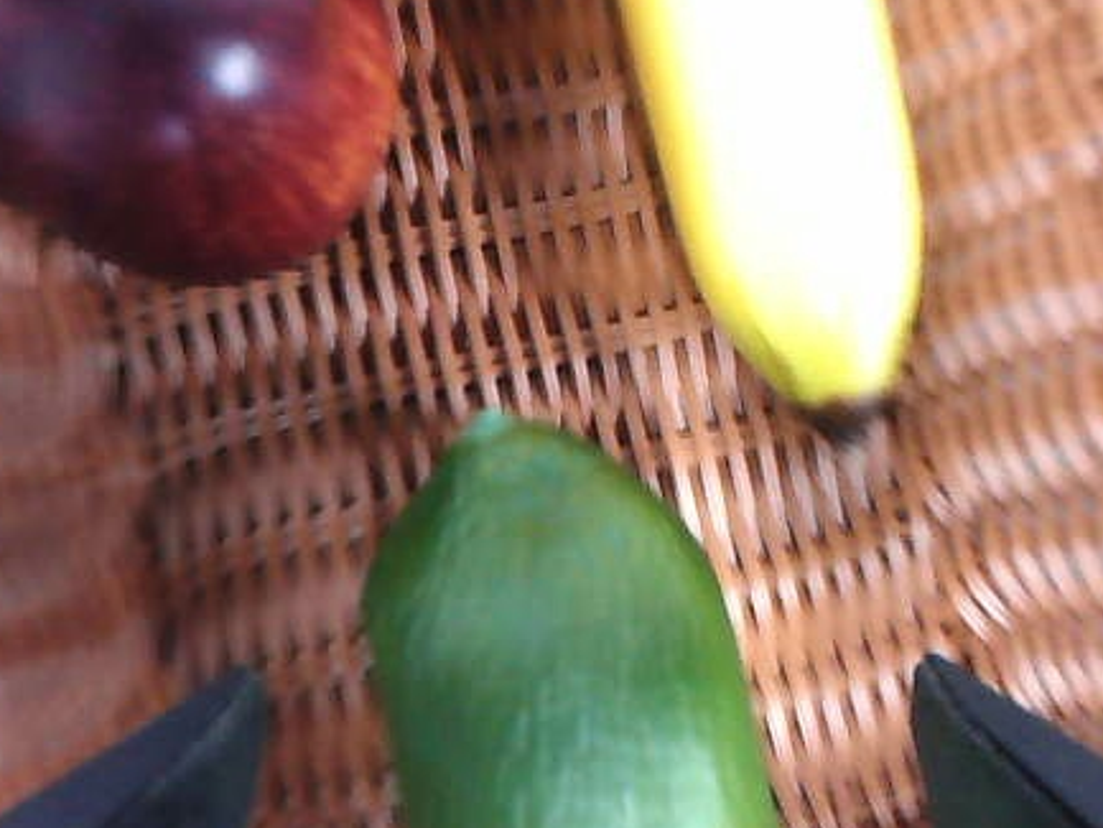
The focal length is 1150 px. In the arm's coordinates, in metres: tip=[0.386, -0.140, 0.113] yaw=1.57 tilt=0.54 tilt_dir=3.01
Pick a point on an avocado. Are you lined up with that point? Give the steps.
Avocado: pixel (571, 732)
Going straight down, the gripper lands at: (586, 683)
Gap right in the picture ≈ -0.002 m
Gap up in the picture ≈ -0.005 m
Picture right, in the arm's axes = (cos(yaw), sin(yaw)) = (cos(1.57), sin(1.57)) = (0.001, 1.000)
Picture up, in the arm's axes = (-sin(yaw), cos(yaw)) = (-1.000, 0.001)
Move = gap right * picture right + gap up * picture up = -0.002 * (0.001, 1.000) + (-0.005) * (-1.000, 0.001) = (0.005, -0.002) m
New position = tip + move = (0.386, -0.140) + (0.005, -0.002) = (0.391, -0.142) m
Length of the move = sqrt(0.005^2 + (-0.002)^2) = 0.005 m
Lined up (within 0.02 m)? 0.005 < 0.02, so yes
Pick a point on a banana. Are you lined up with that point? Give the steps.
Banana: pixel (760, 87)
Going straight down, the gripper lands at: (586, 683)
Gap right in the picture ≈ 0.029 m
Gap up in the picture ≈ 0.089 m
Picture right, in the arm's axes = (cos(yaw), sin(yaw)) = (cos(1.57), sin(1.57)) = (0.001, 1.000)
Picture up, in the arm's axes = (-sin(yaw), cos(yaw)) = (-1.000, 0.001)
Move = gap right * picture right + gap up * picture up = 0.029 * (0.001, 1.000) + 0.089 * (-1.000, 0.001) = (-0.089, 0.029) m
New position = tip + move = (0.386, -0.140) + (-0.089, 0.029) = (0.297, -0.111) m
Length of the move = sqrt((-0.089)^2 + 0.029^2) = 0.094 m
Lined up (within 0.02 m)? 0.094 >= 0.02, so no
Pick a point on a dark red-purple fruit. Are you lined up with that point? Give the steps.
Dark red-purple fruit: pixel (149, 47)
Going straight down, the gripper lands at: (586, 683)
Gap right in the picture ≈ -0.055 m
Gap up in the picture ≈ 0.080 m
Picture right, in the arm's axes = (cos(yaw), sin(yaw)) = (cos(1.57), sin(1.57)) = (0.001, 1.000)
Picture up, in the arm's axes = (-sin(yaw), cos(yaw)) = (-1.000, 0.001)
Move = gap right * picture right + gap up * picture up = -0.055 * (0.001, 1.000) + 0.080 * (-1.000, 0.001) = (-0.080, -0.055) m
New position = tip + move = (0.386, -0.140) + (-0.080, -0.055) = (0.306, -0.195) m
Length of the move = sqrt((-0.080)^2 + (-0.055)^2) = 0.097 m
Lined up (within 0.02 m)? 0.097 >= 0.02, so no
